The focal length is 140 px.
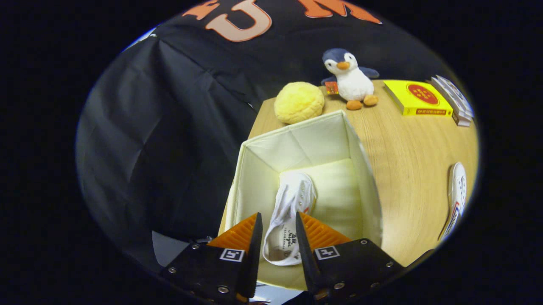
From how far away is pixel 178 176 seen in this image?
0.633 meters

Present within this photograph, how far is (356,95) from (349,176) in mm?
284

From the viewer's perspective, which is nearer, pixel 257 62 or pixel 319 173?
pixel 319 173

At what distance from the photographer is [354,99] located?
343 millimetres

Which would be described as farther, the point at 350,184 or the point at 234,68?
the point at 234,68

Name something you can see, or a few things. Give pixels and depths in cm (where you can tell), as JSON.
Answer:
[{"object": "penguin toy", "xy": [349, 80], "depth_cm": 30.3}, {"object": "yellow round plush", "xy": [299, 101], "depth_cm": 36.0}, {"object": "yellow book", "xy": [418, 98]}, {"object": "white lace-up shoe", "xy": [292, 198]}, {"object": "open cream fabric storage box", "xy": [357, 153]}]

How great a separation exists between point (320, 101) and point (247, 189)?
0.342m

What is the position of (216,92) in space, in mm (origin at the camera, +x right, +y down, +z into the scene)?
(-367, -467, 726)

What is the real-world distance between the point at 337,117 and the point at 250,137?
16.86 inches

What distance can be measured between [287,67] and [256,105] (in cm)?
43.6

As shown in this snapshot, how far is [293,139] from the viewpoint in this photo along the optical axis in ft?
0.771

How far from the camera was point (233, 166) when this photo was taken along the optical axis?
95.7 centimetres

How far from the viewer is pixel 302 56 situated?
1.550 ft

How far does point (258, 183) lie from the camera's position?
0.253m

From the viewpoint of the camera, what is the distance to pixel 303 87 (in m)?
0.360

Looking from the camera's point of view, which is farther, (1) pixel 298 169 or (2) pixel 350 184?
(1) pixel 298 169

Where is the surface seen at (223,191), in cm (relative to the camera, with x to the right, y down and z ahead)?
(-36.1, 26.7, 88.8)

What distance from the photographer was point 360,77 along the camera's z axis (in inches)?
11.07
